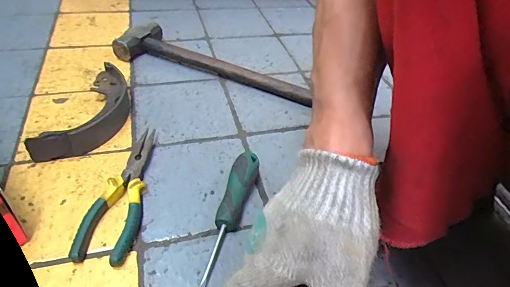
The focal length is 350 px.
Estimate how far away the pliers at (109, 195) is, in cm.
42.3
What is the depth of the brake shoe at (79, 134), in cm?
50.3
